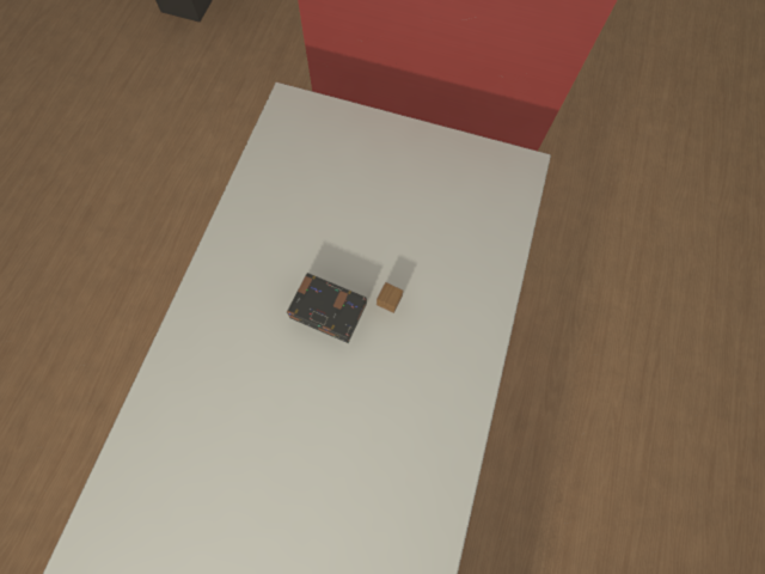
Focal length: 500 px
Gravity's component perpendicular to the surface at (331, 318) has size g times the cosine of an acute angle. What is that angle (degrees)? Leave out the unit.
0
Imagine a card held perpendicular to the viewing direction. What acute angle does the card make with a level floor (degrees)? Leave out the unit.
20
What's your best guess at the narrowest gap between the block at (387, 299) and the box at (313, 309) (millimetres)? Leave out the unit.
15
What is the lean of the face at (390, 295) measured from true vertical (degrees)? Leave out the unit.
89
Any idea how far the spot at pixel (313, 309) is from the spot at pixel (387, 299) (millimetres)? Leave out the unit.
112
